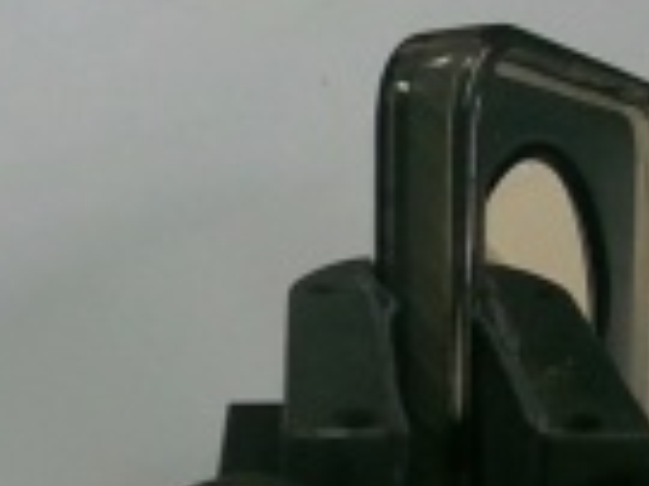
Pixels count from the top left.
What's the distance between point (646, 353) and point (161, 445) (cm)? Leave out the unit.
14.2
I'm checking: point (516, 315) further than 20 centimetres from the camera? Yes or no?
No
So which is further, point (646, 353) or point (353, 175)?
point (353, 175)
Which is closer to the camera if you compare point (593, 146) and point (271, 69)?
point (593, 146)
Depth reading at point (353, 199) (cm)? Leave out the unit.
31.6
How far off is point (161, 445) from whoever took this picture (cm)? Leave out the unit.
25.0
